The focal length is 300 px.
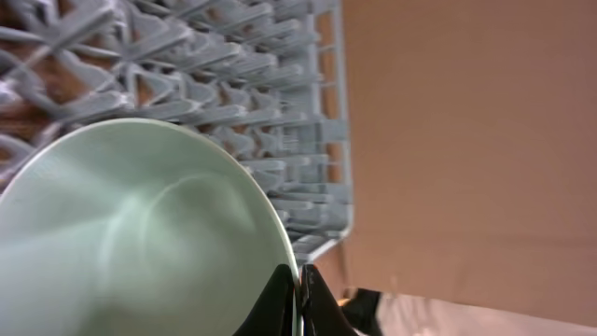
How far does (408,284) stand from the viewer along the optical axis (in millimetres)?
609

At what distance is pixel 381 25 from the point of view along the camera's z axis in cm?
52.0

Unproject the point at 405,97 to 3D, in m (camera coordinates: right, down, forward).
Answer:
(0.191, -0.121, 0.527)

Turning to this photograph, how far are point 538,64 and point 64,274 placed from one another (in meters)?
0.569

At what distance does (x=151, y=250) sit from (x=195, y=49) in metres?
0.217

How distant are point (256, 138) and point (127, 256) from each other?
26.5 centimetres

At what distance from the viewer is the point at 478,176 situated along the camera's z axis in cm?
49.9

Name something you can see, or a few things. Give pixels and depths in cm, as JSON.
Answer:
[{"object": "pale green bowl", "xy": [131, 232], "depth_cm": 14.1}]

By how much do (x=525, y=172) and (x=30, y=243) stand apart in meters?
0.573

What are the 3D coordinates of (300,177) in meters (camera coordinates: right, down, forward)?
(0.008, 0.017, 0.472)

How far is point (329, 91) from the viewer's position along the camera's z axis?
0.446 meters

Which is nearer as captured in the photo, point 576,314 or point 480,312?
point 576,314

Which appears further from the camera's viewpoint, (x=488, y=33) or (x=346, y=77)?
(x=346, y=77)

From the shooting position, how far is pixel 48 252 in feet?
0.398

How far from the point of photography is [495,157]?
47.8cm

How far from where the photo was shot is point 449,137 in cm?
50.7

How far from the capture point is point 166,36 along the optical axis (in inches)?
8.79

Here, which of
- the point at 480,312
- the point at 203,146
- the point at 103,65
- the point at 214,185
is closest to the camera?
the point at 203,146
